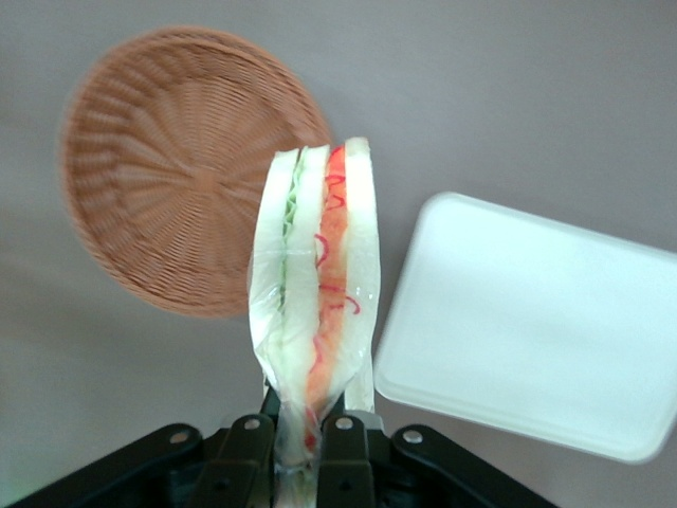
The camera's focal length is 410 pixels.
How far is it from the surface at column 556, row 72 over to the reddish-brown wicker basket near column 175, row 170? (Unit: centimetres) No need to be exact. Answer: About 43 cm
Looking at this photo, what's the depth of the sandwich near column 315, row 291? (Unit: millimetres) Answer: About 148 mm
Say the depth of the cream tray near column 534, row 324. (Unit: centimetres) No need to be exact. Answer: About 50 cm
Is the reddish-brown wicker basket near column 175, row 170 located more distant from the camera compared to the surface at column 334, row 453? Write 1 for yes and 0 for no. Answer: 1
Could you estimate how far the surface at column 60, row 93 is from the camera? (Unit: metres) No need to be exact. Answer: About 0.46 m
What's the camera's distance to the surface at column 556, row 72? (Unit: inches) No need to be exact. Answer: About 17 in
